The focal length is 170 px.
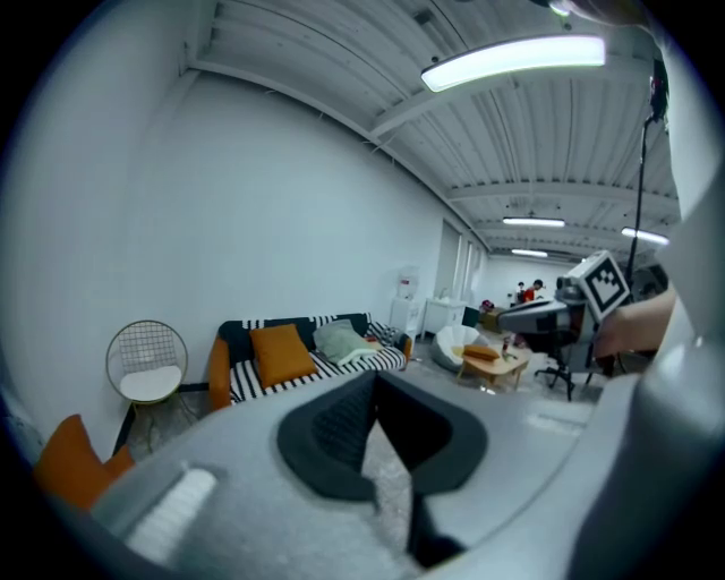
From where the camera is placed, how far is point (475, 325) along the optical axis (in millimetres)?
4114

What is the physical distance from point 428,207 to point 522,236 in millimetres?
3867

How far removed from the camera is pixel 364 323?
6.838 feet

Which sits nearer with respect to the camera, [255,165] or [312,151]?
[255,165]

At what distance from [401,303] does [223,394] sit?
215.8 cm

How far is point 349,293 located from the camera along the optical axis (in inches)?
78.09

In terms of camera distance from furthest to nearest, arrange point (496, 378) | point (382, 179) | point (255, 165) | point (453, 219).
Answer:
point (453, 219)
point (382, 179)
point (496, 378)
point (255, 165)

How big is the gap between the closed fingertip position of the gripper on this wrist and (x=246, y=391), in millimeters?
1201

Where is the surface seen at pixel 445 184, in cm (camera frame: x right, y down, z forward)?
(142.1, -193.8, 271.2)

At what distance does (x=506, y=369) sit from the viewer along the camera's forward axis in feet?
4.419

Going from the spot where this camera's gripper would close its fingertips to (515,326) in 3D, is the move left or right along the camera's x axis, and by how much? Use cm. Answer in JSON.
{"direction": "right", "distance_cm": 21.7}

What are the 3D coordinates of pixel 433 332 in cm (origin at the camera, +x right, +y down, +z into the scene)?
(126.2, 85.3, 316.6)

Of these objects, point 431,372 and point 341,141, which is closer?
point 341,141

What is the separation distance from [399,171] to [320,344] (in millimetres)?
2537

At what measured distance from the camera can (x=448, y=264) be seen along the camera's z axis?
12.394 ft

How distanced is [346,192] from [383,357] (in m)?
1.795

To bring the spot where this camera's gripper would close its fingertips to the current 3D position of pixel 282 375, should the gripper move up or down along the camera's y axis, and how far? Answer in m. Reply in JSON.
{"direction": "down", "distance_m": 0.524}

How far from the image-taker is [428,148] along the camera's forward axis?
6.121ft

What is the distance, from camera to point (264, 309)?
4.524 ft

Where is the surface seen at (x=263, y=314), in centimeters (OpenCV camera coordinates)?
(-93.6, 22.7, 137.4)

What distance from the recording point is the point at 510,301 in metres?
5.617

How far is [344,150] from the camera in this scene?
5.293ft

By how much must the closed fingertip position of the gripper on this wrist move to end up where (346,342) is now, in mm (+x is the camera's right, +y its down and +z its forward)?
(-208, 427, 1366)

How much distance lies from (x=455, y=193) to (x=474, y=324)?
3208 millimetres

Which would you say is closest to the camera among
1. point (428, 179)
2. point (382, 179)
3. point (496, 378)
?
point (496, 378)

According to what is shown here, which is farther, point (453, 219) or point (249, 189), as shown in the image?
point (453, 219)

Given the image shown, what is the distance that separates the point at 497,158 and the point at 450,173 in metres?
0.844
